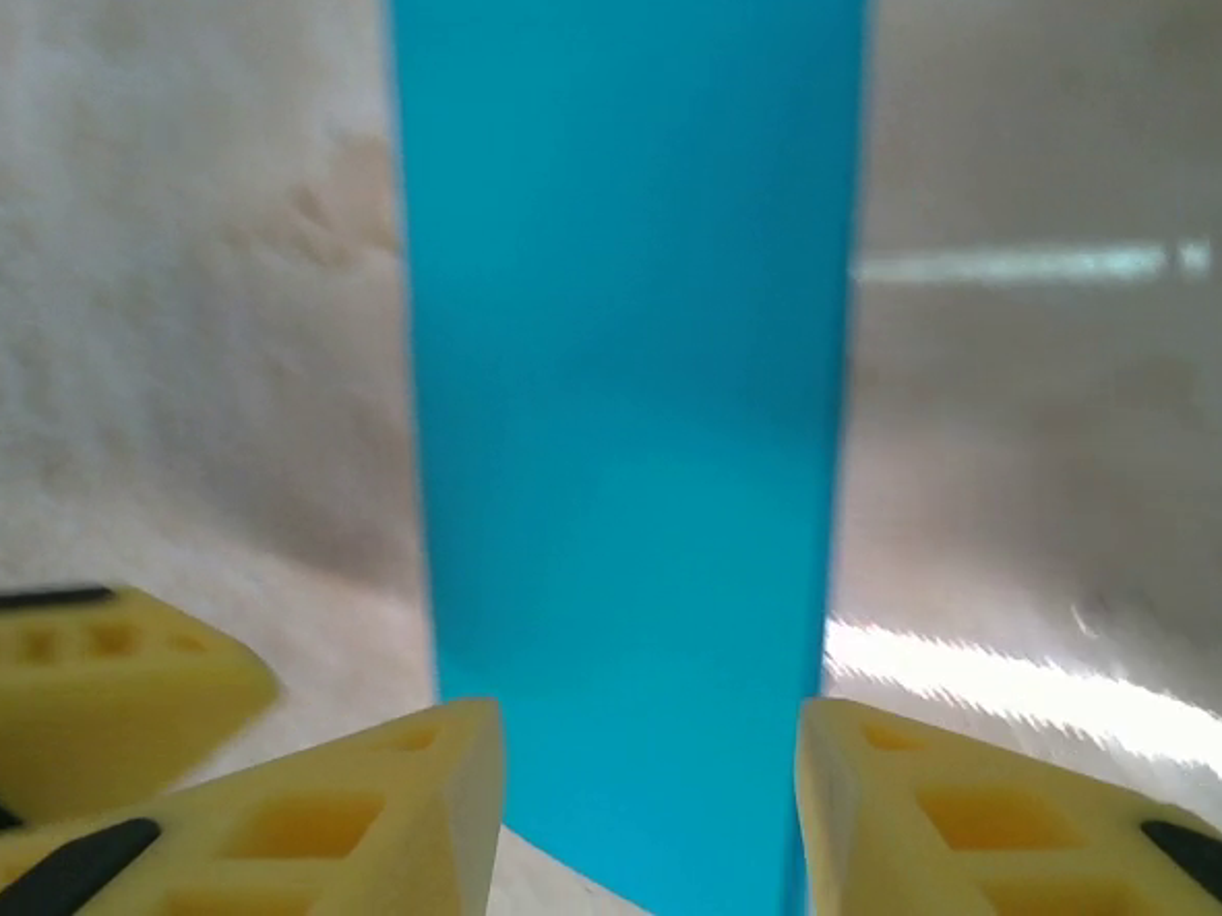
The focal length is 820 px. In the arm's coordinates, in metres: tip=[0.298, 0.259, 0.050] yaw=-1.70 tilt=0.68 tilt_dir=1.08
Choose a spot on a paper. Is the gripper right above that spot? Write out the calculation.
Paper: pixel (627, 377)
Spot straight below the gripper: (818, 603)
Gap right in the image ≈ -0.037 m
Gap up in the image ≈ 0.033 m
Image right, in the arm's axes = (cos(yaw), sin(yaw)) = (cos(-1.70), sin(-1.70)) = (-0.129, -0.992)
Image up, in the arm's axes = (-sin(yaw), cos(yaw)) = (0.992, -0.129)
Move = gap right × image right + gap up × image up = -0.037 × (-0.129, -0.992) + 0.033 × (0.992, -0.129) = (0.038, 0.032) m
New position = tip + move = (0.298, 0.259) + (0.038, 0.032) = (0.336, 0.291) m
Distance to move = √(0.038² + 0.032²) = 0.050 m
Lined up (within 0.02 m)? 0.050 ≥ 0.02, so no
